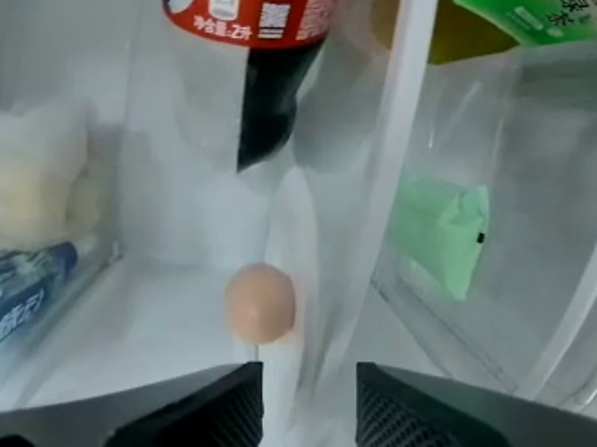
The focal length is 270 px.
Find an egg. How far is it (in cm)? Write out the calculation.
Position in the image: (261, 297)
Opposite edges: (227, 304), (293, 304)
Size in pixels = 293 − 227 = 66 px
Actual size ≈ 3.4 cm
Depth = focal length × actual size / size in pixels = 270 × 3.4 / 66 = 13.9 cm
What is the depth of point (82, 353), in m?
0.18
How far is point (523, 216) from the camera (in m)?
0.32
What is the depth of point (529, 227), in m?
0.31
